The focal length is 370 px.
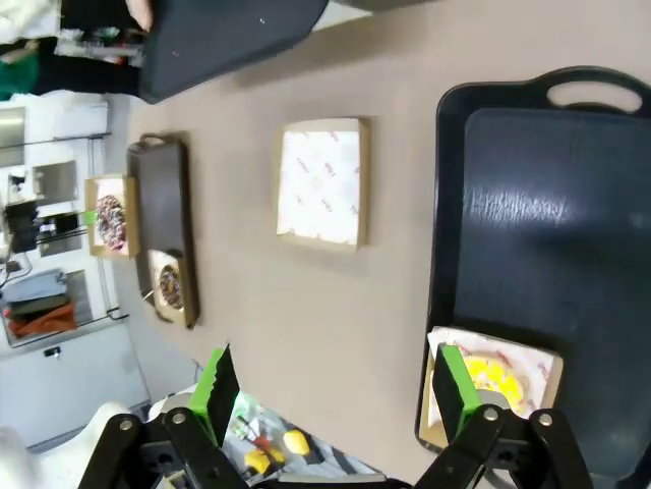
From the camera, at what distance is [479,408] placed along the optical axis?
3.89 inches

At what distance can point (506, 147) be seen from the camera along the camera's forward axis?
29.3 cm

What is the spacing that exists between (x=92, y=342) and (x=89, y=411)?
0.859 metres

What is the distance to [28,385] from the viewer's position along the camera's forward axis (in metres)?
2.830

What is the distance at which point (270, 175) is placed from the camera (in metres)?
0.496

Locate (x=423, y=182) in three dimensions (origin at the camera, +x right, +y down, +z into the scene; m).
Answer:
(0.092, -0.069, 0.353)

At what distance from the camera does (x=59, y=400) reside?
310.9 centimetres

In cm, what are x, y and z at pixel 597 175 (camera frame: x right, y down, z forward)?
(22.1, -6.4, 24.5)

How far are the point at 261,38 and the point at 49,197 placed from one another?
407.6 cm

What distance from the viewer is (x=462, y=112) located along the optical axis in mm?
306

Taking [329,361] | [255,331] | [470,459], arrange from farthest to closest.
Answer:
1. [255,331]
2. [329,361]
3. [470,459]

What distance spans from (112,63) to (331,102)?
2.667m

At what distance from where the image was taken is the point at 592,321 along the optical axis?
0.266 m

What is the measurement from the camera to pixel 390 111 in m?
0.361

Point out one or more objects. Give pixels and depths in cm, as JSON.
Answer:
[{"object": "empty paper-lined box", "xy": [320, 182], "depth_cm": 43.5}]

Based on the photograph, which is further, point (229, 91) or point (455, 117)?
point (229, 91)

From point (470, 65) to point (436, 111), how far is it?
0.060m

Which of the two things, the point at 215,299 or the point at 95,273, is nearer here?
the point at 215,299
